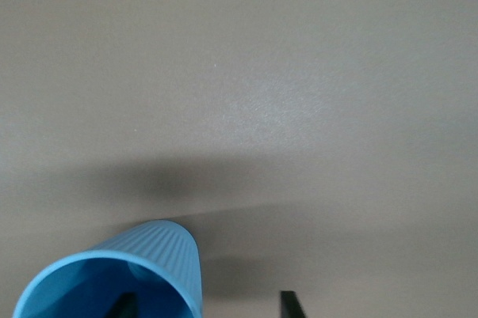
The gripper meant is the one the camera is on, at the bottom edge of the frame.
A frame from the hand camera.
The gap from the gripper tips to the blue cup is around 2.0 inches.
